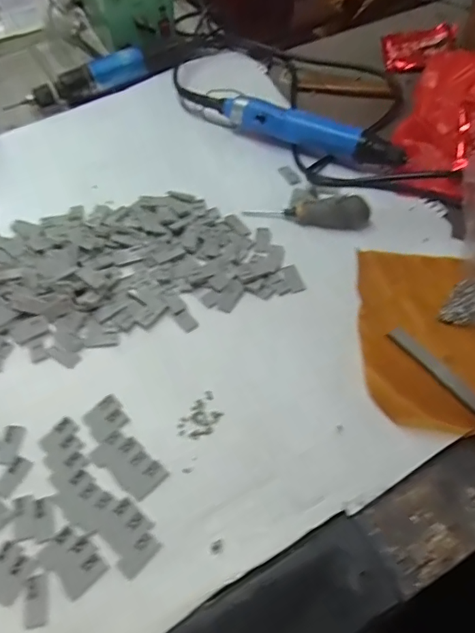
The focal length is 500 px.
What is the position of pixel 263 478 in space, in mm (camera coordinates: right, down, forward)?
(18, 112, 345)

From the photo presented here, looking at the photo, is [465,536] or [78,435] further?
[78,435]

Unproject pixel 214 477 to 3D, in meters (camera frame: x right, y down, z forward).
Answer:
(-0.016, 0.113, 0.350)

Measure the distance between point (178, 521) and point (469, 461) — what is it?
0.676ft

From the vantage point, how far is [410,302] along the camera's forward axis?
1.438 ft

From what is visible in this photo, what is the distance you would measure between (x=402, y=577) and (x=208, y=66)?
0.637 metres

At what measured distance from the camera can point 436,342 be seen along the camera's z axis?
0.412 m

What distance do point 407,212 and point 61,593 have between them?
0.447m

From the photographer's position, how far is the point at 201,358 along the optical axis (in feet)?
1.340

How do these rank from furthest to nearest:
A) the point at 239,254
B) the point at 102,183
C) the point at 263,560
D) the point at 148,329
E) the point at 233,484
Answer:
the point at 102,183 → the point at 239,254 → the point at 148,329 → the point at 233,484 → the point at 263,560

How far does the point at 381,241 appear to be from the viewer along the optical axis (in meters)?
0.489

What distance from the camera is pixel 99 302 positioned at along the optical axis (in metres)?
0.435

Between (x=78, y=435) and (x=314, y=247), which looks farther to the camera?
(x=314, y=247)

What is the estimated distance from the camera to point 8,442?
37.0 centimetres

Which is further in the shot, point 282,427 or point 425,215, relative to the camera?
point 425,215

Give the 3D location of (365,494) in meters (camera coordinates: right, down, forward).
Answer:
(0.086, 0.120, 0.335)

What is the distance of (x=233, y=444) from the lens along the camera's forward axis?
0.363 meters

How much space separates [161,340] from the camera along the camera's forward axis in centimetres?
42.1

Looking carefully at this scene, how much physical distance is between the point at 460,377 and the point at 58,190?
0.483m

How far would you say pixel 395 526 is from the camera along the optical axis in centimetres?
32.6

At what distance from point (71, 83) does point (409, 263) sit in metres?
0.478

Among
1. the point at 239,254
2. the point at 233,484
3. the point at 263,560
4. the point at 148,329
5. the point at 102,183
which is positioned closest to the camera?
the point at 263,560
